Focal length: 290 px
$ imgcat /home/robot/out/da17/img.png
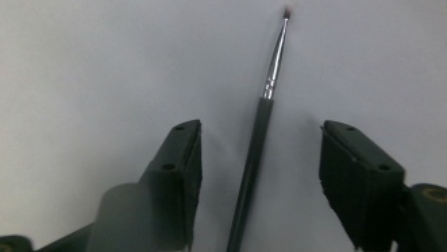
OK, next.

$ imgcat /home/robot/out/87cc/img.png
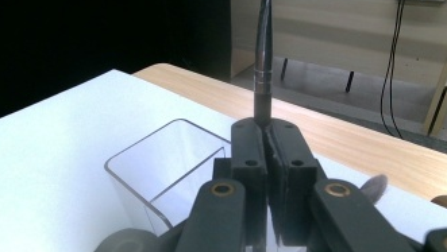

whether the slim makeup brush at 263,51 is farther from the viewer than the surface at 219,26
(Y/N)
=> N
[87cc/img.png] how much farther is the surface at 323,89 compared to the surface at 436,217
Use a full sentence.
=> Along the viewing axis, the surface at 323,89 lies beyond the surface at 436,217 by 156 centimetres.
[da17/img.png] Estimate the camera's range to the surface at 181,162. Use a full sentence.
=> The camera is separated from the surface at 181,162 by 7 centimetres.
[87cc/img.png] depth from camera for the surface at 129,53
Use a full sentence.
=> The distance from the camera to the surface at 129,53 is 133 centimetres.
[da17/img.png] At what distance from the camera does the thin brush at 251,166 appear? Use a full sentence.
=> From the lens, the thin brush at 251,166 is about 12 centimetres away.
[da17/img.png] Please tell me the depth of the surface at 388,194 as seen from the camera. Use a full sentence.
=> In camera coordinates, the surface at 388,194 has a depth of 7 centimetres.
